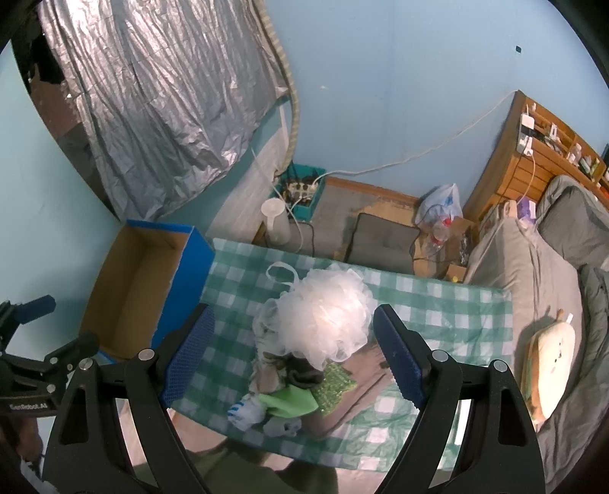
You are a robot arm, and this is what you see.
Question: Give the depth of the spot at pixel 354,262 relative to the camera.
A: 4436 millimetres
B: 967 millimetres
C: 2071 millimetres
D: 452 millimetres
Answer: B

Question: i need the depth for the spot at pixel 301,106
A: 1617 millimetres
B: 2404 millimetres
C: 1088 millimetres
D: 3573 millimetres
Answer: C

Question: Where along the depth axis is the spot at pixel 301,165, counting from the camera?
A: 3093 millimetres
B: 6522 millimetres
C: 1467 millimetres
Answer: C

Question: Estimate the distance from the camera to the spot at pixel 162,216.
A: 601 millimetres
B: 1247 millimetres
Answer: A

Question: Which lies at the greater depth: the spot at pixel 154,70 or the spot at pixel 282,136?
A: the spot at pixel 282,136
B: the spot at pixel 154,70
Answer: A

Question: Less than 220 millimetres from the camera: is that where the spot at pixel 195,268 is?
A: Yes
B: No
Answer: B

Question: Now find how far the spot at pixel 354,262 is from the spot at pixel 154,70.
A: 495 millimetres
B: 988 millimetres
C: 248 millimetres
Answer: B

